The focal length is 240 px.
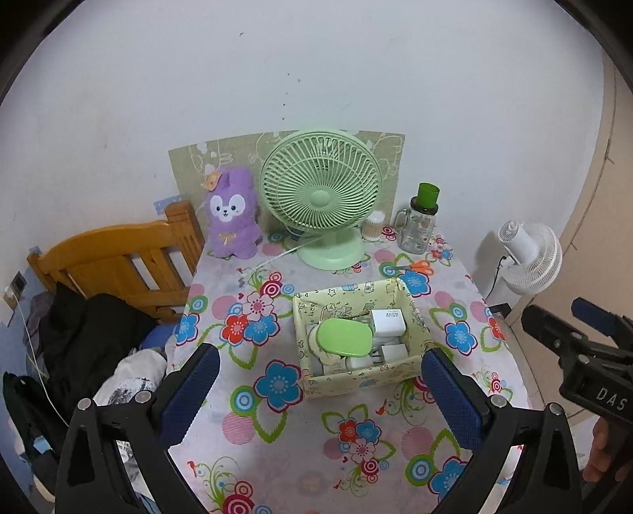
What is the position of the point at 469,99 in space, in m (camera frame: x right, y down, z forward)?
(0.408, -0.479, 0.430)

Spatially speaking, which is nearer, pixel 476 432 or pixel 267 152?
pixel 476 432

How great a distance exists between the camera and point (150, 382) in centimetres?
48.6

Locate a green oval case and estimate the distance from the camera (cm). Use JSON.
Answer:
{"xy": [345, 336], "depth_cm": 38.7}

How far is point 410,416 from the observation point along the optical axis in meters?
0.336

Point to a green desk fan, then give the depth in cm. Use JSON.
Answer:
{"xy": [321, 198], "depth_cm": 39.3}

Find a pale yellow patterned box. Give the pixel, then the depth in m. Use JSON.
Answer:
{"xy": [407, 295], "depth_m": 0.396}

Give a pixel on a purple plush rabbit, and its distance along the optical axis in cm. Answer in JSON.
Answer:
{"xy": [233, 215], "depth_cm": 53.2}

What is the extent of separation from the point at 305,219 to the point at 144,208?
0.503 metres

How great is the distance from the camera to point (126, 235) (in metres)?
0.553

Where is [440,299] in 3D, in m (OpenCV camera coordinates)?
(0.280, 0.054, 0.510)

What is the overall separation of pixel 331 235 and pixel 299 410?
40.0 cm

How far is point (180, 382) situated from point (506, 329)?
173.5 cm

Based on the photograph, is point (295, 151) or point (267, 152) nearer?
point (295, 151)

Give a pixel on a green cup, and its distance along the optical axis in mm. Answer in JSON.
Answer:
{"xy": [428, 195], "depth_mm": 499}

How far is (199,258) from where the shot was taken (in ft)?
2.143

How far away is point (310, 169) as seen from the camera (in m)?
0.355

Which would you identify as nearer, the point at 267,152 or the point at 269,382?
the point at 269,382

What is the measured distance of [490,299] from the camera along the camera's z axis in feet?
3.925

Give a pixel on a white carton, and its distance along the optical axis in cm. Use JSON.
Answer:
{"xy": [390, 320], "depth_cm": 40.0}

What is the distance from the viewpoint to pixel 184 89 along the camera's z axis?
36.2 centimetres

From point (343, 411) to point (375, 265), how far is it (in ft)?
1.167

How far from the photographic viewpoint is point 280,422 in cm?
33.7
